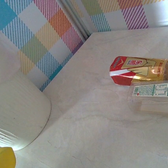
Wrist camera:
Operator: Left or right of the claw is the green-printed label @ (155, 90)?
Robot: right
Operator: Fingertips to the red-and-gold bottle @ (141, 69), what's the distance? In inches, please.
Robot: 11.3
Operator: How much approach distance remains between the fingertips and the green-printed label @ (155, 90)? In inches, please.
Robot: 7.9
